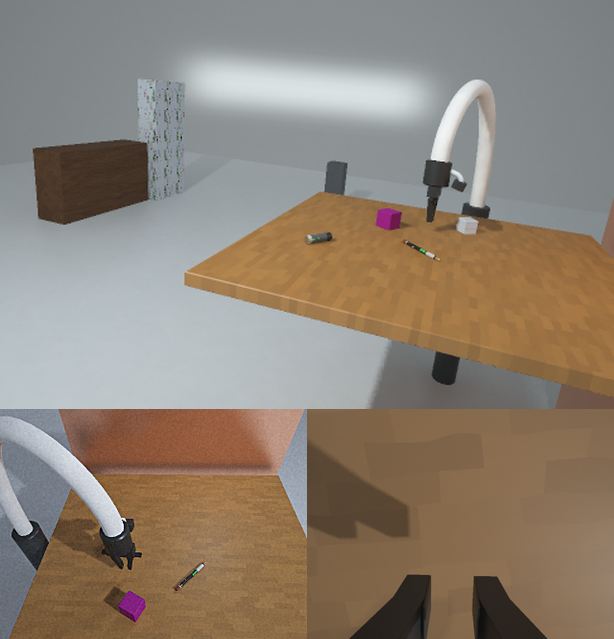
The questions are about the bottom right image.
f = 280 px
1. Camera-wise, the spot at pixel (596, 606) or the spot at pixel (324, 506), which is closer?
spot at pixel (324, 506)
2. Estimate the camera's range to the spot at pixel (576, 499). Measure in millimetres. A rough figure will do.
136
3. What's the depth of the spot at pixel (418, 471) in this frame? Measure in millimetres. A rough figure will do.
127
